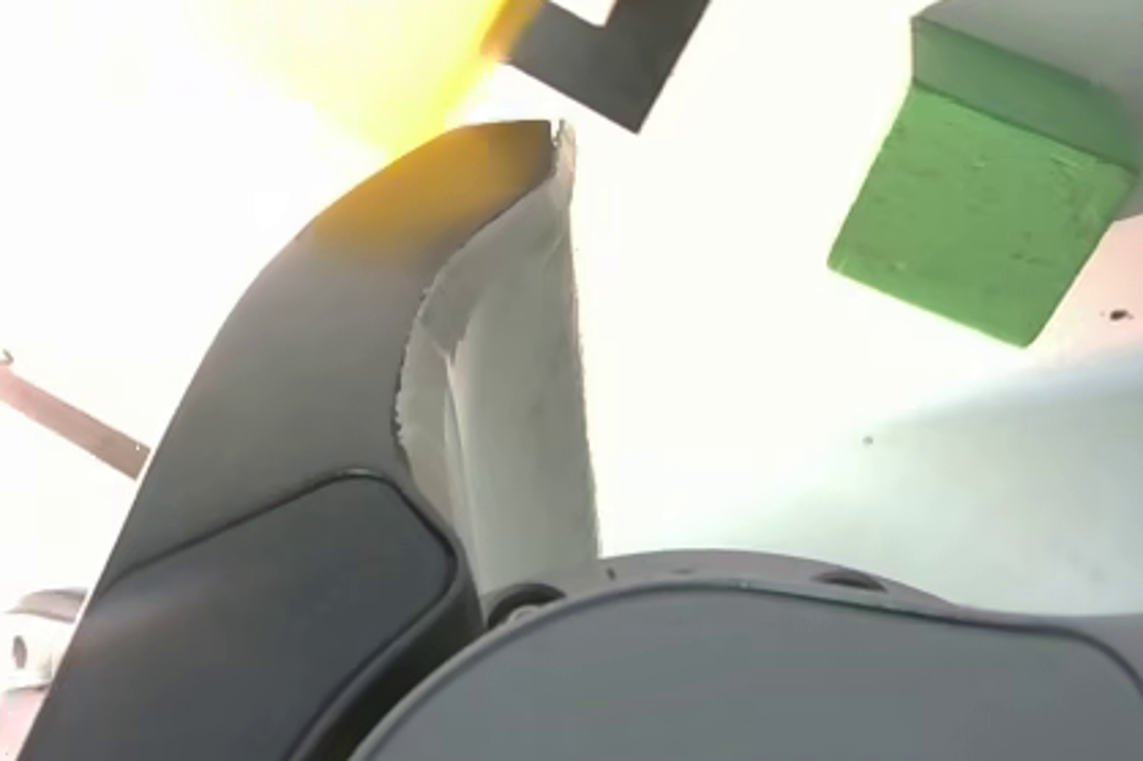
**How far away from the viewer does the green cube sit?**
approx. 17.8 cm

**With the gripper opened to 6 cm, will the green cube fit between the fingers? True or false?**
true

